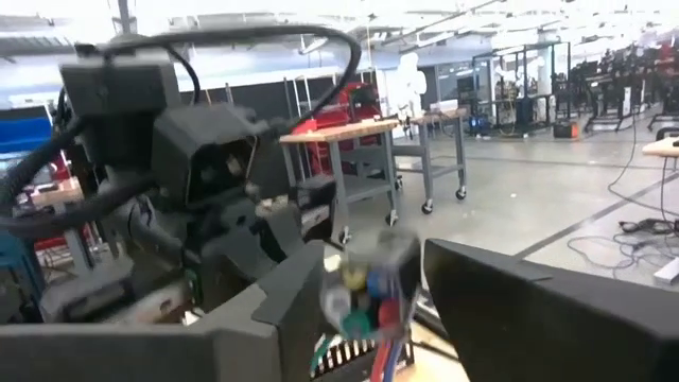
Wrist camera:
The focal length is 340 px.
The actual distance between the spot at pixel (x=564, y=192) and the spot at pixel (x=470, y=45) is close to 294 centimetres.
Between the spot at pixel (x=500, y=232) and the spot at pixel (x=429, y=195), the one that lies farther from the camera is the spot at pixel (x=429, y=195).
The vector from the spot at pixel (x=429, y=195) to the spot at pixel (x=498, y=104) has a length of 287 centimetres.
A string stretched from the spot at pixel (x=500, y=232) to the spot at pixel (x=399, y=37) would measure 354 centimetres.
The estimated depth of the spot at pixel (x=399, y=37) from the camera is 515 centimetres.
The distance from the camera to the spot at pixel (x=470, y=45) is 533 centimetres.
